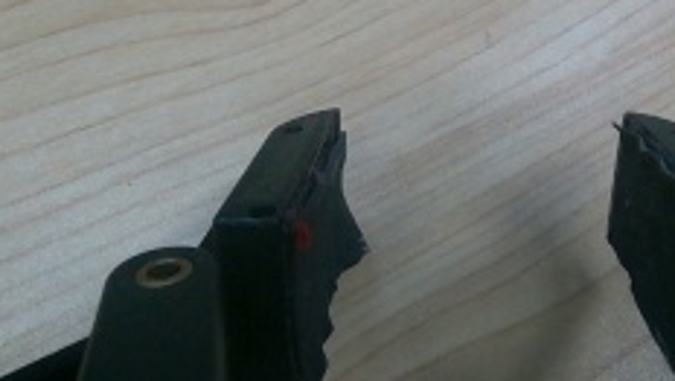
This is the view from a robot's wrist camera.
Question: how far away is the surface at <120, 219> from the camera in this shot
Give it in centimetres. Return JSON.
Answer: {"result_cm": 12.4}

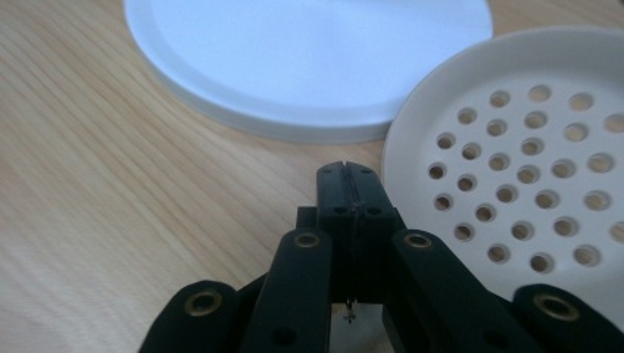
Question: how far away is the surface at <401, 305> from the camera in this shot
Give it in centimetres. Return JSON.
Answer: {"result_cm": 7.0}

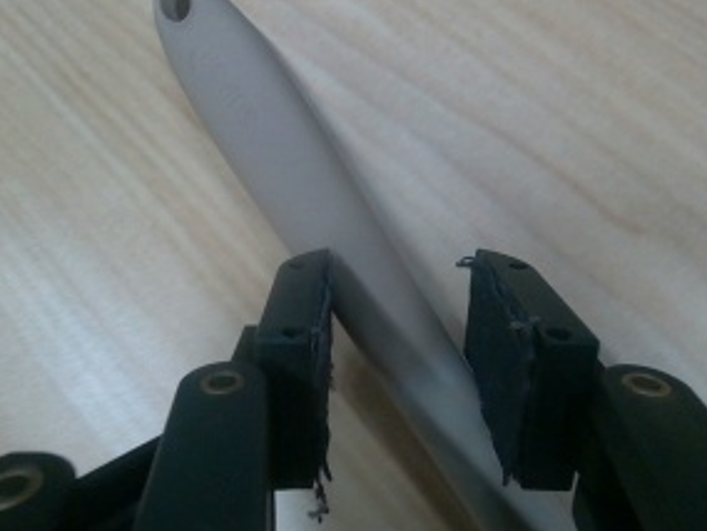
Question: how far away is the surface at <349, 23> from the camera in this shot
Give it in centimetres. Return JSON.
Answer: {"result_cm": 14.8}

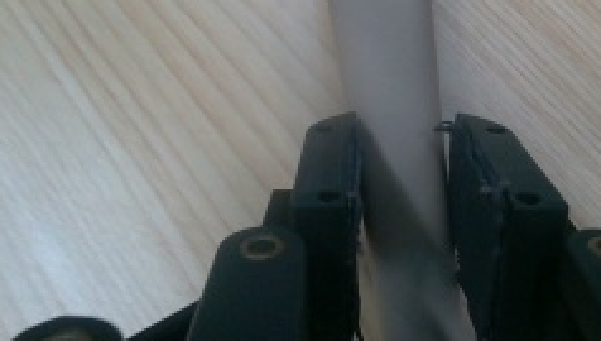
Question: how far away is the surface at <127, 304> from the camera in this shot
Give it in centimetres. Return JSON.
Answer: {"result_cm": 12.5}

